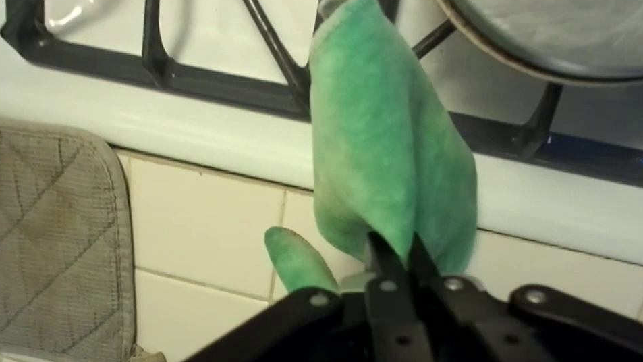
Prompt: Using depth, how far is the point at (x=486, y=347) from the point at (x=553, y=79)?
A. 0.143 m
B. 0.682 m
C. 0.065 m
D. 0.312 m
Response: A

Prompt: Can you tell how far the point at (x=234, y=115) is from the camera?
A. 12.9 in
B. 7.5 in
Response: A

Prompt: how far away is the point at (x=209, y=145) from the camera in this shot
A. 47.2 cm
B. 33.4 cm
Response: B

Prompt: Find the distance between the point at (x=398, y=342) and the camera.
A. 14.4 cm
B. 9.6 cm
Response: B

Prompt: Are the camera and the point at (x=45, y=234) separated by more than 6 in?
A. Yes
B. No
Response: A

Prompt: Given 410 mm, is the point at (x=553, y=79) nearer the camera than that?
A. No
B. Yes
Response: B

